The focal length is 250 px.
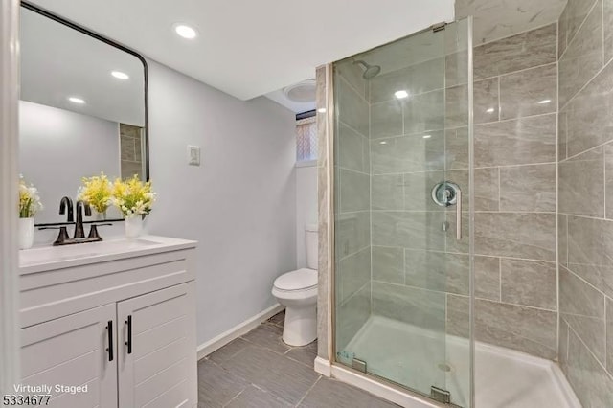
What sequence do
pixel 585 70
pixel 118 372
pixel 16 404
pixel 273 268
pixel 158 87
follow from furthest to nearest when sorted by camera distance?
pixel 273 268, pixel 158 87, pixel 585 70, pixel 118 372, pixel 16 404

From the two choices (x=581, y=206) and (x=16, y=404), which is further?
(x=581, y=206)

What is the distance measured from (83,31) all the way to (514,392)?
313cm

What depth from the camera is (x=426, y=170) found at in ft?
5.48

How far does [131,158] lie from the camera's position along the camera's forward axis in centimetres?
146

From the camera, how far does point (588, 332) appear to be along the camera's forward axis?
1205mm

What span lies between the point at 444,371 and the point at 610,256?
971 mm

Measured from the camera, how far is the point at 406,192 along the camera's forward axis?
1.77 metres

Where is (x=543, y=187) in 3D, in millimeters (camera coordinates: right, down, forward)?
(1557, -110, 1619)

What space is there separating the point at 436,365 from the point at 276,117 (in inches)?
93.0

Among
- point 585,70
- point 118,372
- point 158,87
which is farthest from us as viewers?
point 158,87

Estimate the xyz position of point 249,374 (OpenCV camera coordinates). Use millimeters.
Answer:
(-372, 1116, 1608)

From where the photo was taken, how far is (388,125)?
183 centimetres

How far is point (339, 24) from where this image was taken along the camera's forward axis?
126 centimetres

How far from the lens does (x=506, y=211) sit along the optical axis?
1726mm

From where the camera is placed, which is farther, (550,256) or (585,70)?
(550,256)

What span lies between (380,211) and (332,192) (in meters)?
0.46

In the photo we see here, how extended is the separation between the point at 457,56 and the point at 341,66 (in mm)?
687

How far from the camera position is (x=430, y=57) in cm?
156

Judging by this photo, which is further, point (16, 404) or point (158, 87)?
point (158, 87)

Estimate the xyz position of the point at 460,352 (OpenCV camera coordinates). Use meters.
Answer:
(0.93, 0.90, 1.49)

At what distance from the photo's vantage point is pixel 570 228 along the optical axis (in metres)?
1.41

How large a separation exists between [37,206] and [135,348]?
80cm
